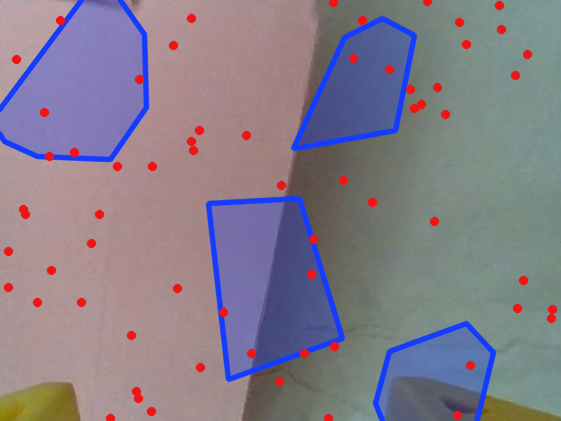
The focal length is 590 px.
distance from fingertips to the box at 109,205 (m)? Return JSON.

{"answer_m": 0.060}

